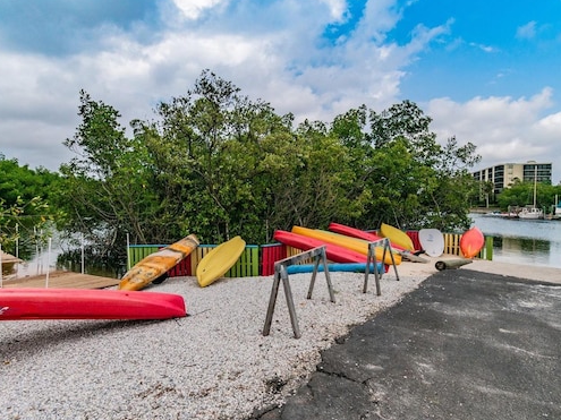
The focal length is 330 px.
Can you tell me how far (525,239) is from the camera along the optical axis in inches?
1169

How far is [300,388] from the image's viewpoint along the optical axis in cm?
289

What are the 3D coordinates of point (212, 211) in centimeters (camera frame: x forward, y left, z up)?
(981, 205, -3)

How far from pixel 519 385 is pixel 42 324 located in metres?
5.95

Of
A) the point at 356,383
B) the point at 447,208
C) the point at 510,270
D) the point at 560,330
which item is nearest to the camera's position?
the point at 356,383

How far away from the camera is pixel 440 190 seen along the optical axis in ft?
51.6

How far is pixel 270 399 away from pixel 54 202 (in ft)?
41.3

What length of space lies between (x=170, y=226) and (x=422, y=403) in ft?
31.7

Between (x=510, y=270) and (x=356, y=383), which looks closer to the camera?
(x=356, y=383)

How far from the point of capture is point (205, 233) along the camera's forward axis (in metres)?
10.2

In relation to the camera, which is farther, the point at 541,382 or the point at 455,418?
the point at 541,382

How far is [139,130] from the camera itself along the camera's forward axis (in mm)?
10575

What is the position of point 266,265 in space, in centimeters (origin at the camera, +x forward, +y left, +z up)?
(891, 38, -150)

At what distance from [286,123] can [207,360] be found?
11.6 m

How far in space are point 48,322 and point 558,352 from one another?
667cm

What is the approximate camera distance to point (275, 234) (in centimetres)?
906

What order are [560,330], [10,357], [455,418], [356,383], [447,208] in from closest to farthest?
[455,418], [356,383], [10,357], [560,330], [447,208]

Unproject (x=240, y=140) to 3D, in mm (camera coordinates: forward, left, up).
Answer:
(10675, 1304, 2265)

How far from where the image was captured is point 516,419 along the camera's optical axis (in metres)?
2.53

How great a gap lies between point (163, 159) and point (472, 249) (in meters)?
11.0

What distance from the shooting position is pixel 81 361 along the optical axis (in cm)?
339

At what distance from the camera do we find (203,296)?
6.27m

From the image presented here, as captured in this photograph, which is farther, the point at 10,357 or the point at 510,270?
the point at 510,270
